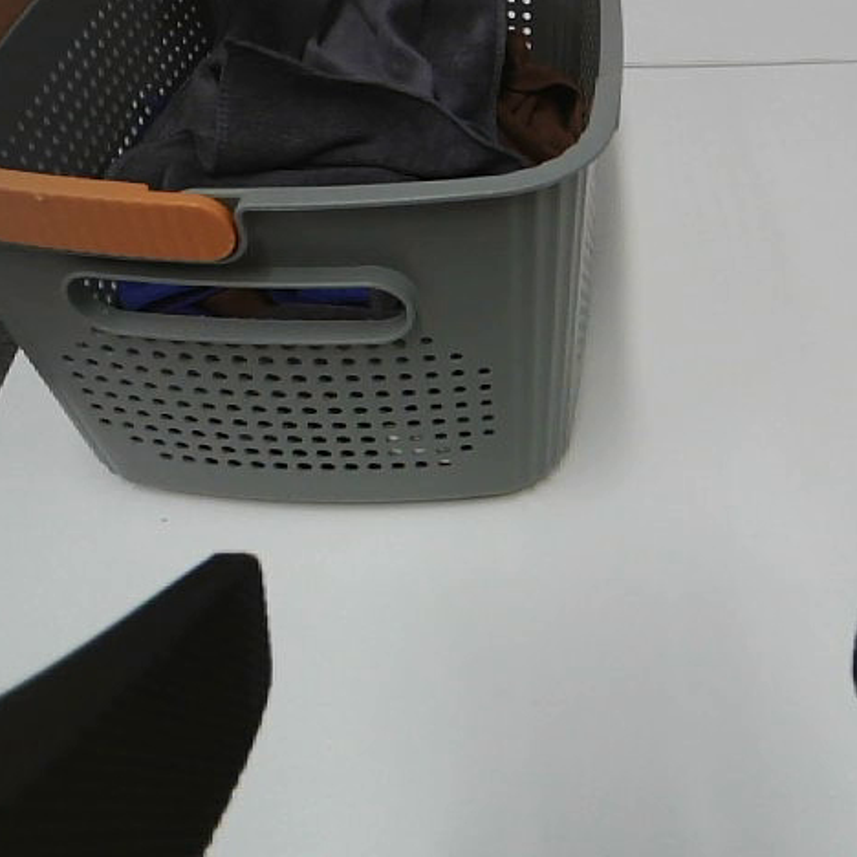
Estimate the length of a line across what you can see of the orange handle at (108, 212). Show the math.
Real size ~ 2.5 cm
Endpoints: (104, 254), (112, 181)
Apparent size = sqrt((112 - 104)**2 + (254 - 181)**2) = 73 px
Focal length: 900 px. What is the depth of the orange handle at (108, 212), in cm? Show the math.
Depth = focal length * real size / apparent size = 900 * 2.5 / 73 = 30.8 cm
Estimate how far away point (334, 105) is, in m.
0.450
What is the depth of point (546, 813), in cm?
34.1
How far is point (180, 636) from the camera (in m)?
0.094
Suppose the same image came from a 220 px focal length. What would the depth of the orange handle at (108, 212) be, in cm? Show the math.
Depth = focal length * real size / apparent size = 220 * 2.5 / 73 = 7.5 cm
